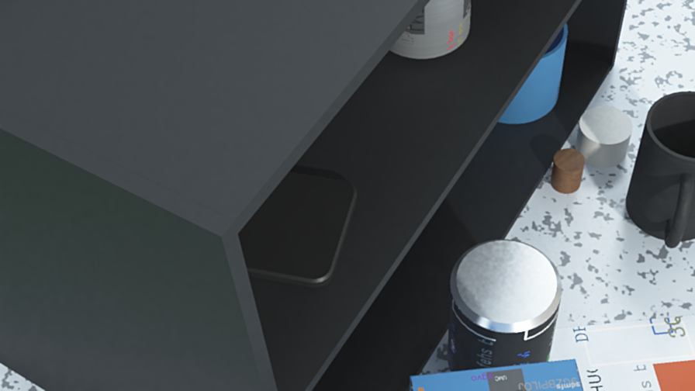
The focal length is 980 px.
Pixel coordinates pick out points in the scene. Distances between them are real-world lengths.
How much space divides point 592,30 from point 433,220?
245 mm

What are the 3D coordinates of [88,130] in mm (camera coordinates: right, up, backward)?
(-111, 28, -419)

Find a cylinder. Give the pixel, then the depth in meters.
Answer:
(567, 171), 0.812 meters

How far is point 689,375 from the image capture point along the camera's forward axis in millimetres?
723

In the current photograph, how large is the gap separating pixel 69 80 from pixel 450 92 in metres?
0.296

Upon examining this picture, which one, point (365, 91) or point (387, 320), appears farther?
point (387, 320)

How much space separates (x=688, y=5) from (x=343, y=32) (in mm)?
634

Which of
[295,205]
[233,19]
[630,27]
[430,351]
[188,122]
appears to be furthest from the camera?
[630,27]

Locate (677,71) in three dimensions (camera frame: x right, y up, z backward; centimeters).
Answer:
(30.8, 11.5, -91.6)

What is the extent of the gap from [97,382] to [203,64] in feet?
0.948

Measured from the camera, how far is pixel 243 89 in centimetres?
42.9

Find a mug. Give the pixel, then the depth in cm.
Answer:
(665,171), 74.2 cm

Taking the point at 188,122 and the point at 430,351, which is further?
the point at 430,351

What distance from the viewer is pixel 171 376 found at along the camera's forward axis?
0.545 meters

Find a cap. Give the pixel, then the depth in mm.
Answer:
(603, 136), 830 mm

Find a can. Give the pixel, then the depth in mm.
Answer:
[502,306], 642 mm

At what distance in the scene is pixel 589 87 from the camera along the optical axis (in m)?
0.899

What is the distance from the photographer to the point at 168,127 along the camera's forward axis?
1.370 ft

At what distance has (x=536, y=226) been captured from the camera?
815 millimetres

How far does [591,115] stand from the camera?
2.776 ft

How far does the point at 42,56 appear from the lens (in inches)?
17.74
